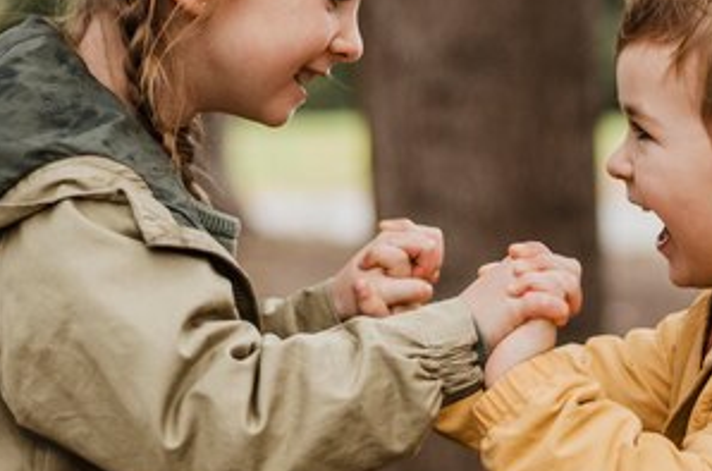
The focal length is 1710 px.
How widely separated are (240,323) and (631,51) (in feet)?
2.17

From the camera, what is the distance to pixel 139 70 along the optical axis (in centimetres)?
237

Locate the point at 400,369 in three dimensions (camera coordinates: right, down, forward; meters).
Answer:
(0.05, 0.16, 2.11)

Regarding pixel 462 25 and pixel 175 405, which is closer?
pixel 175 405

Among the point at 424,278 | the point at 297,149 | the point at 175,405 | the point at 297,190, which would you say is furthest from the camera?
the point at 297,149

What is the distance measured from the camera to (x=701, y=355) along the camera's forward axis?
2.43m

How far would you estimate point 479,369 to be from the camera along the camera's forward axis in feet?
7.24

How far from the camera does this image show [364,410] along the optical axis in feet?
6.81

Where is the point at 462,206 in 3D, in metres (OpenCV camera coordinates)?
(0.33, -0.09, 5.26)

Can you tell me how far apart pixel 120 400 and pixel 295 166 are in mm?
21616

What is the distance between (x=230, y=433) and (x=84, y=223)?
1.01 ft

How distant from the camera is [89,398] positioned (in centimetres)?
207

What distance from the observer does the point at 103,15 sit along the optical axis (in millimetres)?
2407

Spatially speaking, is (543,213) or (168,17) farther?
(543,213)

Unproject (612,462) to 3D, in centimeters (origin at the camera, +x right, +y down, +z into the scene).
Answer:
(31, 27, 205)

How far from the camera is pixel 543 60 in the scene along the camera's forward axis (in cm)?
523

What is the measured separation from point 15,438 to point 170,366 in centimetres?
28

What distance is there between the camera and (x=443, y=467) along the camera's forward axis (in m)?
5.40

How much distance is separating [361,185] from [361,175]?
85cm

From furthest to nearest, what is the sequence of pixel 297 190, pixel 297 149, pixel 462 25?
1. pixel 297 149
2. pixel 297 190
3. pixel 462 25

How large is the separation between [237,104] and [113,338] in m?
0.50

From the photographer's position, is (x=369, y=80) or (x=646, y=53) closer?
(x=646, y=53)

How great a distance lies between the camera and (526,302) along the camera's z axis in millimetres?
2261
